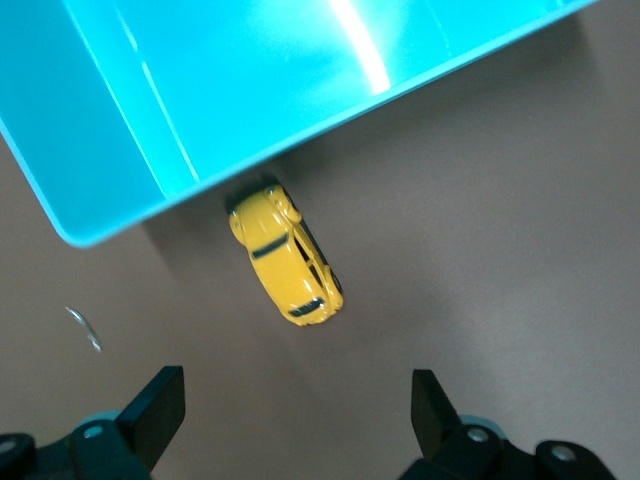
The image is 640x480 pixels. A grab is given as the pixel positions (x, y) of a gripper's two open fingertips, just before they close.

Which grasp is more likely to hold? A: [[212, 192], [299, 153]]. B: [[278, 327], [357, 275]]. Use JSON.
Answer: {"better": "B", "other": "misses"}

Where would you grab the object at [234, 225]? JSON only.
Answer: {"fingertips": [[254, 277], [325, 237]]}

